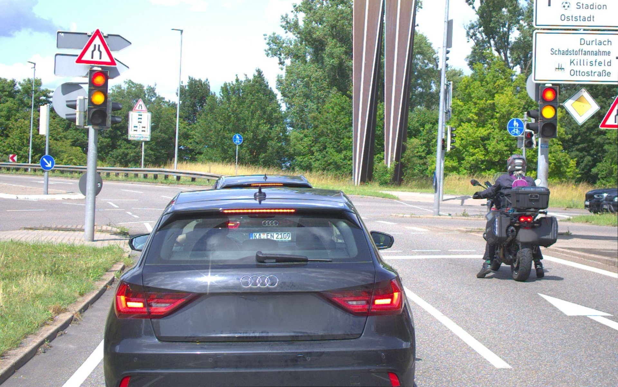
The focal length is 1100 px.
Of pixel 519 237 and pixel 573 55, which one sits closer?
pixel 519 237

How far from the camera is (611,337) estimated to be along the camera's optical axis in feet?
34.1

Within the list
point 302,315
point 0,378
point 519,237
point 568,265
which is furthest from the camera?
point 568,265

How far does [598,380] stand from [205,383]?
3755mm

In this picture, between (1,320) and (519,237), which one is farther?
(519,237)

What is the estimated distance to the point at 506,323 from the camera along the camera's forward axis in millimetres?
11034

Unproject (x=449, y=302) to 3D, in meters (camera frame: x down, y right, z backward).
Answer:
(1.28, 1.64, -12.67)

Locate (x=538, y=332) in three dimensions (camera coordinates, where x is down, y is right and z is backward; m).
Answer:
(1.36, 2.23, -10.60)

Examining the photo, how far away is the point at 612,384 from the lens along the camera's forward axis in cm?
811

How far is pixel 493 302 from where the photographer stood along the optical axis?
1283cm

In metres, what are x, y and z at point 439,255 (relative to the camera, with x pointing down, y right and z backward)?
(1.13, 2.28, -19.01)

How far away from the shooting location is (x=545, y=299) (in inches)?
517

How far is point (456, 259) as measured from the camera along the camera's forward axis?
1853 centimetres

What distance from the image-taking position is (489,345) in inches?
381

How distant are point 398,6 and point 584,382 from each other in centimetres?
5744

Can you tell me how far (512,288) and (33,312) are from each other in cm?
644

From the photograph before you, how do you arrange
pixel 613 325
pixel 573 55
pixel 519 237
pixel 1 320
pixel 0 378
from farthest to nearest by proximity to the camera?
pixel 573 55
pixel 519 237
pixel 613 325
pixel 1 320
pixel 0 378

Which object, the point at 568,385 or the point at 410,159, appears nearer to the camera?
the point at 568,385

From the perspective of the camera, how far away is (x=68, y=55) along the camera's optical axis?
22.1 meters

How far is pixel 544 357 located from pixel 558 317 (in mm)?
2479

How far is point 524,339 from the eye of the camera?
33.2ft

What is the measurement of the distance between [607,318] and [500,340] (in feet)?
6.98

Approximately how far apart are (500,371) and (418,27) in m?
56.4
